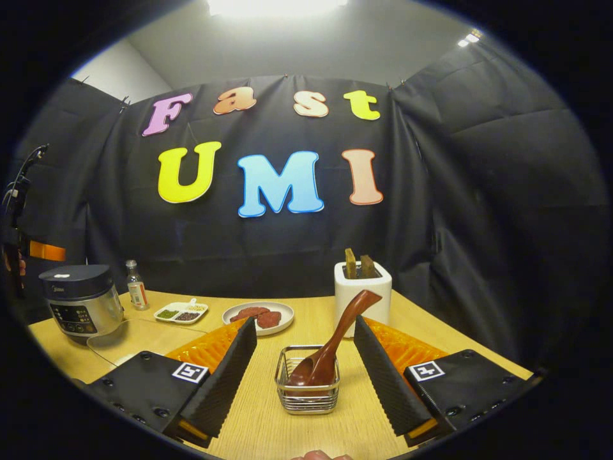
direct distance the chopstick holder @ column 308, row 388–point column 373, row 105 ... 127 centimeters
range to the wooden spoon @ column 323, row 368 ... 20 centimeters
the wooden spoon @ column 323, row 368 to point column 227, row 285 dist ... 64 centimeters
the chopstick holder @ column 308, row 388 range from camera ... 17 centimeters
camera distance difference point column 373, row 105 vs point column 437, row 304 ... 20 centimeters
